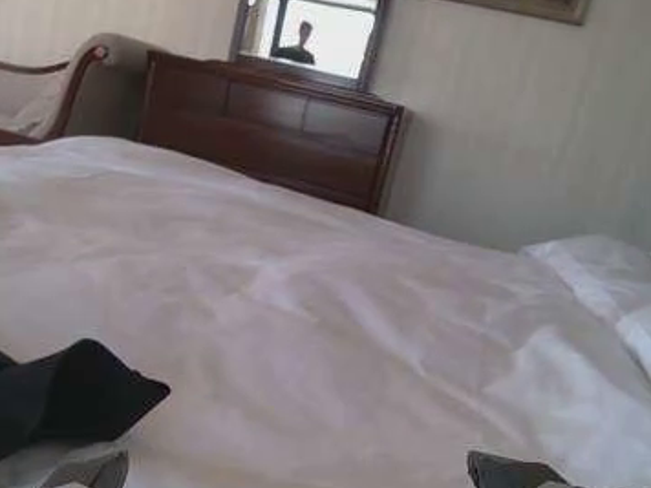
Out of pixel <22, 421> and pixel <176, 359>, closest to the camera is pixel <22, 421>.
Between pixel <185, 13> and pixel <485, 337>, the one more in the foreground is pixel <485, 337>.
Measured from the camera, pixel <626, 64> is 3303 millimeters away.
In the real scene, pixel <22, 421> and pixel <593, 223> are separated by 3357 millimeters, point to point.
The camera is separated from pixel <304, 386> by 572 millimeters.
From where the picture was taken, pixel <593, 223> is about 3408 millimeters away.
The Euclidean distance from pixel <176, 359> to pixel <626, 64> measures 3211 millimeters.
